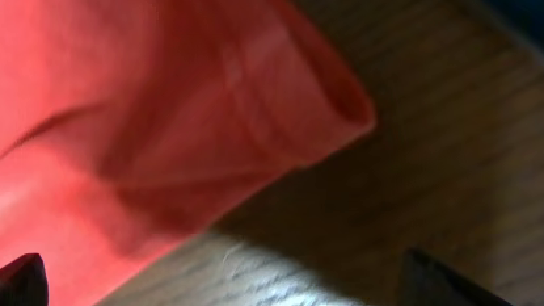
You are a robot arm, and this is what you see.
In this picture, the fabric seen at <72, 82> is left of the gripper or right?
left
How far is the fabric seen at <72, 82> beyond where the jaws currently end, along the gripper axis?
about 51mm
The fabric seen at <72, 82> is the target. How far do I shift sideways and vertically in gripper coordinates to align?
44mm left, 32mm up
